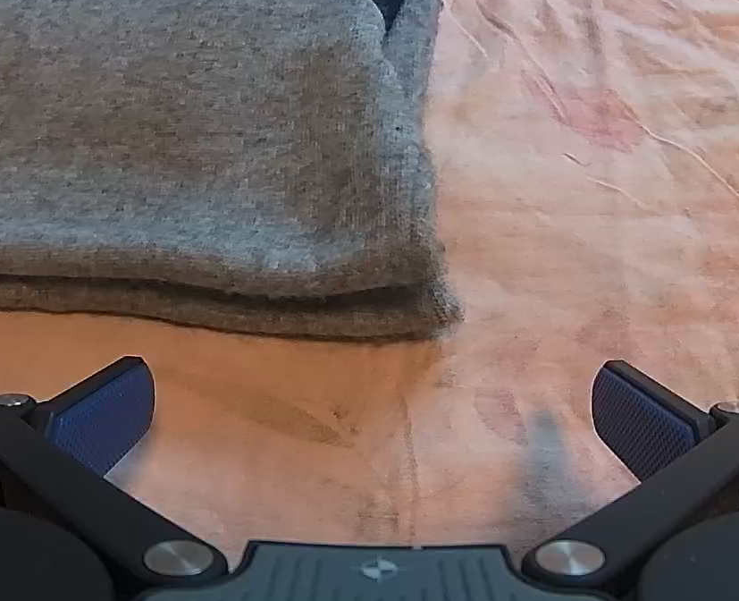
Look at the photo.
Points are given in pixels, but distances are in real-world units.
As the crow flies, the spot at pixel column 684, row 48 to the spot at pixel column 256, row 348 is 22.0 cm.
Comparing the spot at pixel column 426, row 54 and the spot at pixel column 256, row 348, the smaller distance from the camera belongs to the spot at pixel column 256, row 348.
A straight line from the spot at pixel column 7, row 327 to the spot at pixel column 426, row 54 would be 18.2 cm long.
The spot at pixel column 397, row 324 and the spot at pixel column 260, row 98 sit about 8.8 cm from each other.
